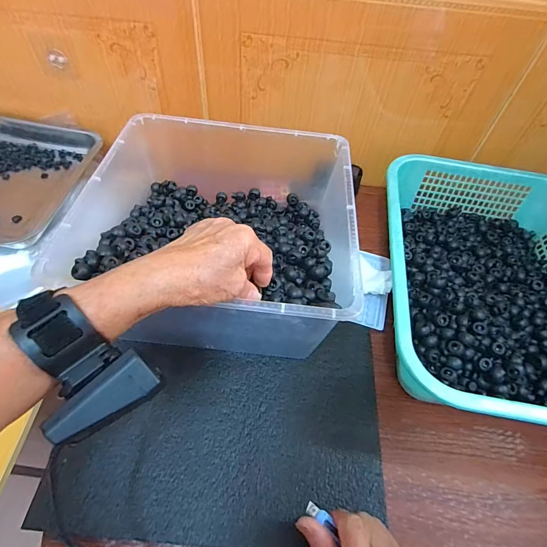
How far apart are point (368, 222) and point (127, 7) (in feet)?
1.49

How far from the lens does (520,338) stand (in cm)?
42.4

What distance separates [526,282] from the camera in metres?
0.49

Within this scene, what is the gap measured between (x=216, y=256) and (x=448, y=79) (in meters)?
0.46

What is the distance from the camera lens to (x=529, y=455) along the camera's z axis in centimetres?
38.8

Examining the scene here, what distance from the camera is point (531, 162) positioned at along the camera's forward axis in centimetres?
59.1

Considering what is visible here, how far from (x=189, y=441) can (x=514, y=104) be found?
0.64 metres

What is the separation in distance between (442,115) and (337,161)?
0.648 ft

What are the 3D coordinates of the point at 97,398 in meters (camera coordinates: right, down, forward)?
(-0.109, 0.078, 0.216)

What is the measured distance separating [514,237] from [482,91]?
0.23 m

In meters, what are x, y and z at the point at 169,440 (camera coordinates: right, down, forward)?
(-0.110, 0.176, 0.367)

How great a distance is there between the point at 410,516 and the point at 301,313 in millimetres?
245

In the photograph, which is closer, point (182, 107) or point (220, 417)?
point (220, 417)

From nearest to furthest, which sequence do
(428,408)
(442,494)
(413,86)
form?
(442,494) → (428,408) → (413,86)

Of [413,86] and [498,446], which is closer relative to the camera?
[498,446]

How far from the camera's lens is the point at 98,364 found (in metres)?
0.22

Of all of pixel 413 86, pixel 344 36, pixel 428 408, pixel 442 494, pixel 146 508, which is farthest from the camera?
pixel 413 86

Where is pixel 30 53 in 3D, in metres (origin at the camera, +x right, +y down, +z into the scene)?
(-0.367, -0.331, 0.525)

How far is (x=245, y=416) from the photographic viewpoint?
1.271ft

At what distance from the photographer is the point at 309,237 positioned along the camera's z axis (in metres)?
0.46

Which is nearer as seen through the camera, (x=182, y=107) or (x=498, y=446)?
(x=498, y=446)

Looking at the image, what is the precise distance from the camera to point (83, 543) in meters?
0.31

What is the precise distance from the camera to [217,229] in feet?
0.91
